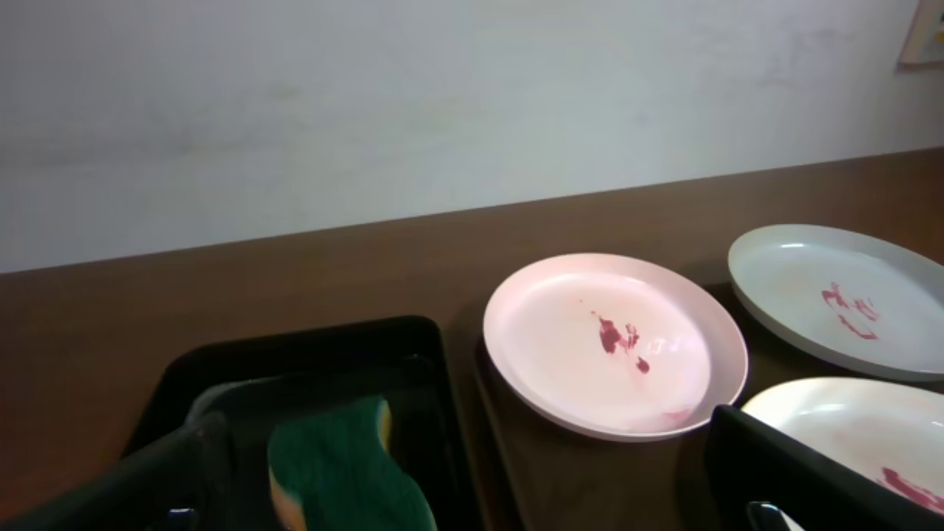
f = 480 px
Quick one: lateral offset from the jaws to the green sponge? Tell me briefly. Close to 0.067 metres to the left.
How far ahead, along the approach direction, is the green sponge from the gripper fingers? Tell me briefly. Approx. 0.100 metres.
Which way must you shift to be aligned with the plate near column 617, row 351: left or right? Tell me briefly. Right, I think.
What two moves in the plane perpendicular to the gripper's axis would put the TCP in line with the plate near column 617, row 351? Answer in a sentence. Move 0.108 metres to the right and 0.144 metres down.
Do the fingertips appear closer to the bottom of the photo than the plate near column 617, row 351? Yes.
